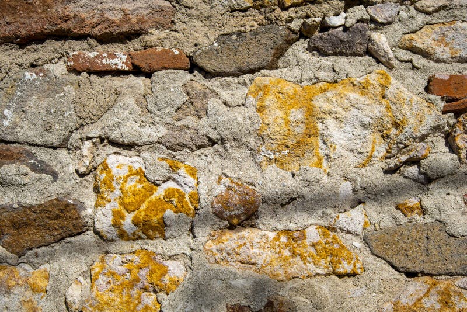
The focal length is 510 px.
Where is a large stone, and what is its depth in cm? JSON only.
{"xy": [339, 121], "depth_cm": 97.7}
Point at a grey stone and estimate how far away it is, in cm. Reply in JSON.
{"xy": [245, 51], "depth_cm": 100.8}
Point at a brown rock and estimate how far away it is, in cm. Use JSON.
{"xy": [99, 61], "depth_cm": 100.6}
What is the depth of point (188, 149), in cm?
98.5
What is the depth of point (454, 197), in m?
0.95
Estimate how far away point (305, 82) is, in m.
1.00
